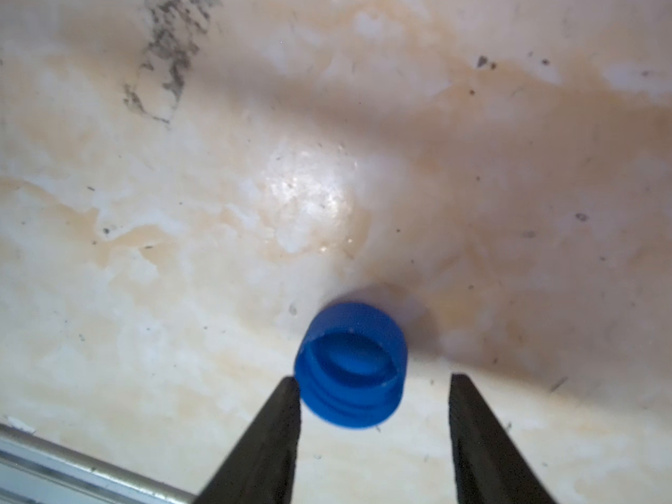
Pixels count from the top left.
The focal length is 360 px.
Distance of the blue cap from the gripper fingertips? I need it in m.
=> 0.016 metres
